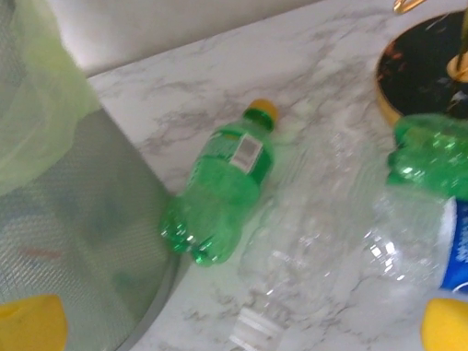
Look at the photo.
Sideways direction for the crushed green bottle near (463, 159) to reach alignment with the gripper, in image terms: left.
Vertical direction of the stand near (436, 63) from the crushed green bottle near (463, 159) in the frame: up
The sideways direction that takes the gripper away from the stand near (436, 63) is left.
